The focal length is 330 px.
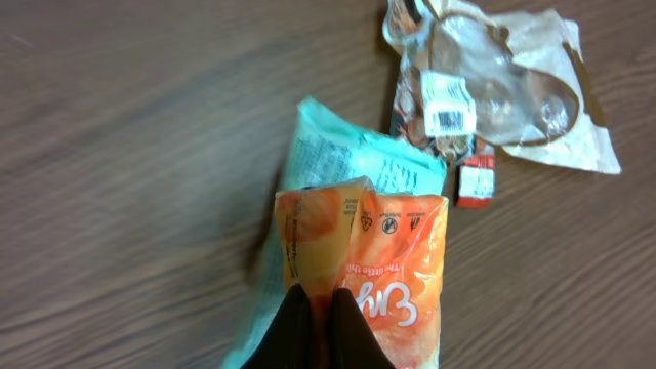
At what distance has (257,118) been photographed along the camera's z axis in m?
0.25

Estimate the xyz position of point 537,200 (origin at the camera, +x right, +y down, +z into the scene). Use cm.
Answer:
(19.6, 1.6, 30.5)

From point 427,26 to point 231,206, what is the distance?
21.1 centimetres

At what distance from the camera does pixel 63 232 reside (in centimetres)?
21.2

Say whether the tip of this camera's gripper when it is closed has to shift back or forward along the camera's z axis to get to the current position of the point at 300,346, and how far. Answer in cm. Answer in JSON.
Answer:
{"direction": "back", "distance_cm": 2.7}

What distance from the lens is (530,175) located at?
0.30 metres

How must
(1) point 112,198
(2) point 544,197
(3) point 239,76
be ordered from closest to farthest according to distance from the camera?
1. (1) point 112,198
2. (3) point 239,76
3. (2) point 544,197

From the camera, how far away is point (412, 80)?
249mm

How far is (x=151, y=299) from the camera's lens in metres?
0.22

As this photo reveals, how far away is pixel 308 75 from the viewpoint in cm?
26.1

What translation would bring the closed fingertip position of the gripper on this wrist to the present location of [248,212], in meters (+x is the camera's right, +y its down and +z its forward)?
(-0.055, -0.013, 0.146)

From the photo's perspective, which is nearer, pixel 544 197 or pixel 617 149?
pixel 544 197

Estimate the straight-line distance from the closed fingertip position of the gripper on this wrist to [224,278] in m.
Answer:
0.16

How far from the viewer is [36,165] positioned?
21.1 centimetres

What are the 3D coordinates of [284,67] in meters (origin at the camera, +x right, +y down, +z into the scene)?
(-0.031, -0.089, 0.256)

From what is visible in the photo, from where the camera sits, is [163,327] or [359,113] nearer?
[163,327]

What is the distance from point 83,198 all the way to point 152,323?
94 millimetres

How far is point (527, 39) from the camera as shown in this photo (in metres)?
0.29

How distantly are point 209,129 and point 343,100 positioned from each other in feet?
0.34

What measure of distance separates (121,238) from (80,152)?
0.207ft

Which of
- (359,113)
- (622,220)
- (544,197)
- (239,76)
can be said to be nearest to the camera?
(239,76)

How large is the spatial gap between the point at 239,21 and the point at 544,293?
0.35m

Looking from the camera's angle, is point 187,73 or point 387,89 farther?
point 387,89

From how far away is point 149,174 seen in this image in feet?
0.74

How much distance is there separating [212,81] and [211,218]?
0.328 feet

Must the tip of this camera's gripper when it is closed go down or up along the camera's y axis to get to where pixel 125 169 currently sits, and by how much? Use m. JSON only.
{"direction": "up", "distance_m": 0.044}

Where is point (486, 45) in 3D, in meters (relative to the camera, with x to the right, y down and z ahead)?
(0.138, -0.117, 0.282)
